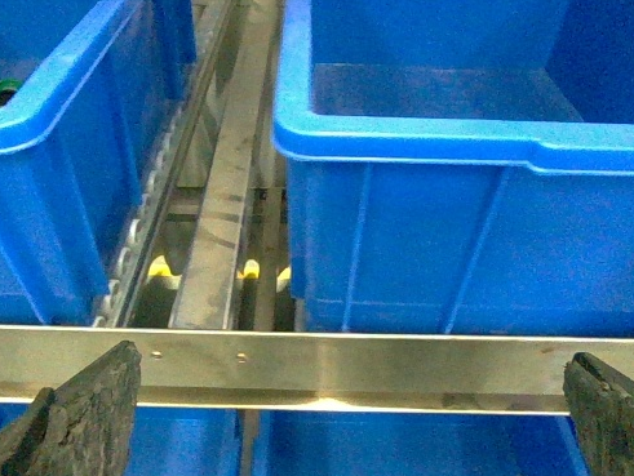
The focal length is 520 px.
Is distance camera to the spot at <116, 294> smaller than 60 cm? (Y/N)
Y.

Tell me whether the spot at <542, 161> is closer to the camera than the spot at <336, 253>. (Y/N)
Y.

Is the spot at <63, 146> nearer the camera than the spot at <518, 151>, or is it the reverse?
The spot at <518, 151>.

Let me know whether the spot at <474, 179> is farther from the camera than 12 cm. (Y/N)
Y.

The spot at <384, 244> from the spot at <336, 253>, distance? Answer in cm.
2.8 cm.

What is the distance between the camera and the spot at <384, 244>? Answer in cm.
28.0 cm.

